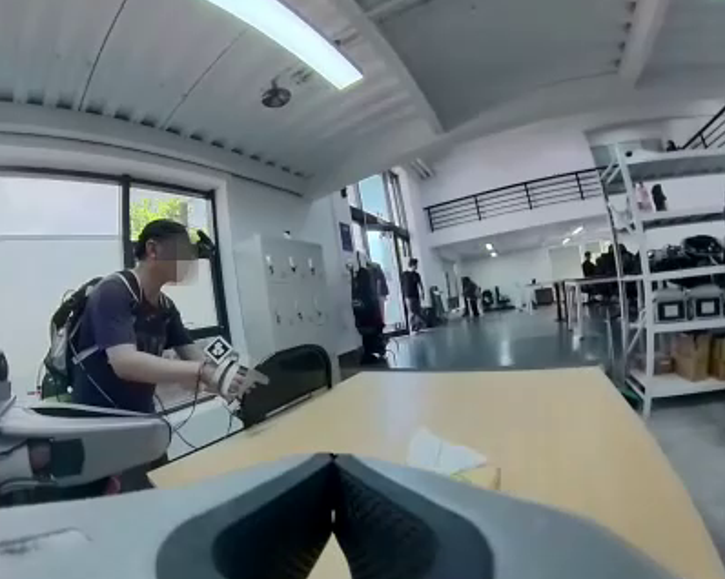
the surface at column 312, row 204 depth estimate (meters): 3.47
farther one between the tissue at column 443, row 448 and the surface at column 246, row 319: surface at column 246, row 319
distance from the surface at column 312, row 204 to the tissue at column 443, row 448 (meters): 3.47
